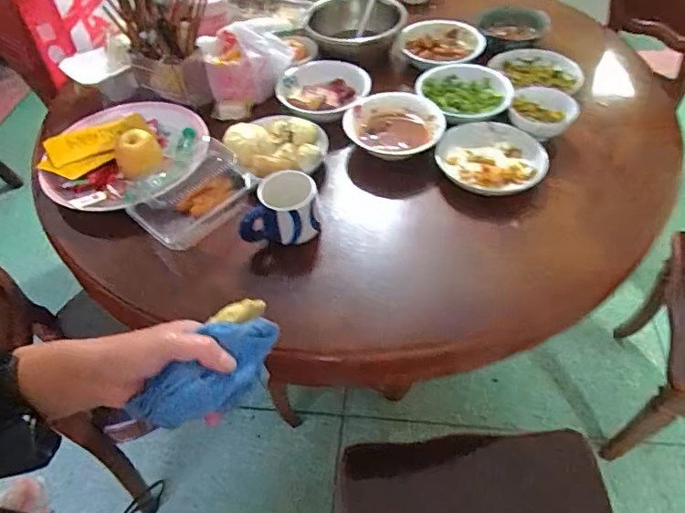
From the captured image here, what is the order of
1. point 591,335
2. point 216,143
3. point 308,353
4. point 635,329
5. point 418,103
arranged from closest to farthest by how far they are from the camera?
point 308,353
point 216,143
point 418,103
point 635,329
point 591,335

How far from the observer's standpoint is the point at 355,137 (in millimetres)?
899

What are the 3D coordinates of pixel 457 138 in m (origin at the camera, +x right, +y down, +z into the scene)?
(0.201, -0.208, 0.902)

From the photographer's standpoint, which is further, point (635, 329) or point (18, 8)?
point (635, 329)

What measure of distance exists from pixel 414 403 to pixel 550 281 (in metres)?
0.74

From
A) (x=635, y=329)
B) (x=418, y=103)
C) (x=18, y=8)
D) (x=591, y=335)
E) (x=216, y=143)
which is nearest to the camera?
(x=216, y=143)

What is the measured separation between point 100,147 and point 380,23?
2.092 ft

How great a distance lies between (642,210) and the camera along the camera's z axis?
0.84 m

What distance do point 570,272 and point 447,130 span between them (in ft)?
1.05

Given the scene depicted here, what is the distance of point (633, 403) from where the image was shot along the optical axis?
4.622 ft

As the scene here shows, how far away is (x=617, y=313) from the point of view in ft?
5.22

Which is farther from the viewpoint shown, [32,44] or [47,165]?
[32,44]

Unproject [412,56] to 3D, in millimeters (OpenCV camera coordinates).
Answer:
(145, -417, 1068)

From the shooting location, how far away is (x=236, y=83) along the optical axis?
98.2 cm

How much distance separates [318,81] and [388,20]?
241mm

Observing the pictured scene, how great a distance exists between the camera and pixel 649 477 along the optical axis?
1.34 meters

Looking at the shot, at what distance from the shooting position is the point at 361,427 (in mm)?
1411

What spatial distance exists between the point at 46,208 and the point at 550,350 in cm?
135.2

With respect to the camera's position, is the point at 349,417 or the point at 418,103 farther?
the point at 349,417

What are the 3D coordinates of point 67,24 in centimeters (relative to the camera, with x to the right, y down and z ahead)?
(-65.3, -55.1, 121.8)

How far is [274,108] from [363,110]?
172 millimetres

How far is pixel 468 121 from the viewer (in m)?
0.93

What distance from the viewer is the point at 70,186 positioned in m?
0.88
